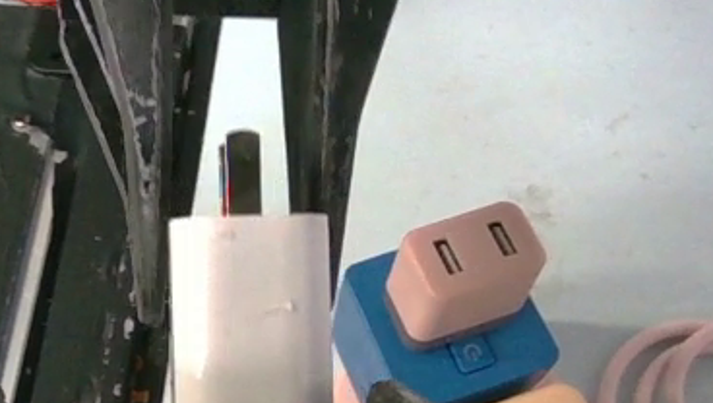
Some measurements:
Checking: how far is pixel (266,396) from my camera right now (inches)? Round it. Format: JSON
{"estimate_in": 5}
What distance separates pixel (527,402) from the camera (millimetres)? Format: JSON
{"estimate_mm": 290}
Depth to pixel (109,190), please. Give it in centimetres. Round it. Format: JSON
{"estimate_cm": 41}
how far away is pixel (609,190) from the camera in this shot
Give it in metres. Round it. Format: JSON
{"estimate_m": 0.44}
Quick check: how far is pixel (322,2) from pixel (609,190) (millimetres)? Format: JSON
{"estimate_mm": 314}
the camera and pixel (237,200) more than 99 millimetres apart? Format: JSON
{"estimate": true}
